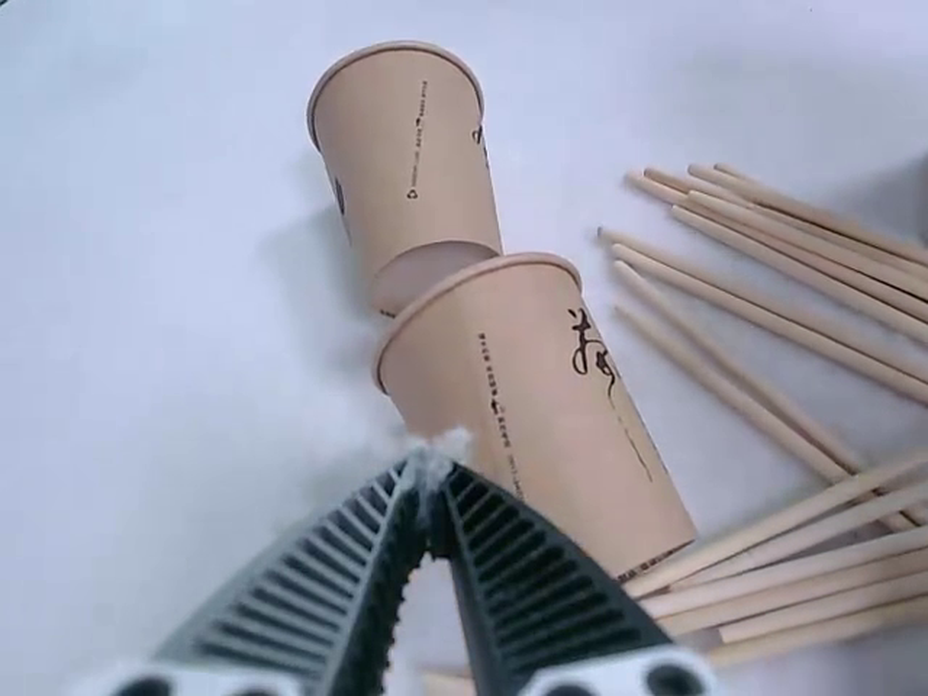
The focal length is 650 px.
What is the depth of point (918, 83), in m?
0.281
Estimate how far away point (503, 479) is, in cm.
16.1
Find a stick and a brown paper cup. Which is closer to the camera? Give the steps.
Stick: pixel (914, 609), depth: about 17.2 cm
Brown paper cup: pixel (395, 115), depth: about 23.1 cm
Compare the depths: 17.2 < 23.1
Closer: stick
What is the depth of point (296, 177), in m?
0.320
